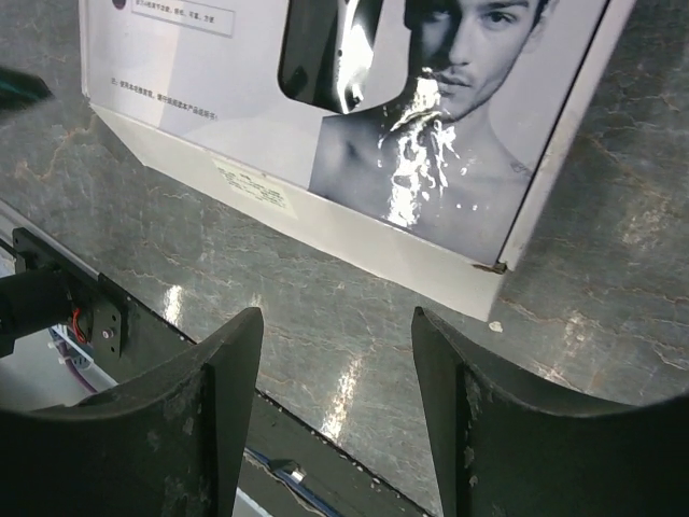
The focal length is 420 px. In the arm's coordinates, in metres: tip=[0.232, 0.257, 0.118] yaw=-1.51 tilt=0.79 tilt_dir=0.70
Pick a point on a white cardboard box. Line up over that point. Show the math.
White cardboard box: pixel (429, 115)
Where the gripper would land: (406, 274)
Error right in the picture ≈ 0.015 m
Error up in the picture ≈ 0.070 m
Picture right, in the arm's axes = (cos(yaw), sin(yaw)) = (cos(-1.51), sin(-1.51)) = (0.061, -0.998)
Picture up, in the arm's axes = (-sin(yaw), cos(yaw)) = (0.998, 0.061)
Move = error right × picture right + error up × picture up = 0.015 × (0.061, -0.998) + 0.070 × (0.998, 0.061) = (0.071, -0.011) m
Goal = tip + move = (0.232, 0.257) + (0.071, -0.011) = (0.303, 0.246) m
Distance to move = √(0.071² + (-0.011)²) = 0.072 m
Lined up to begin with (within 0.02 m)? 0.072 ≥ 0.02, so no
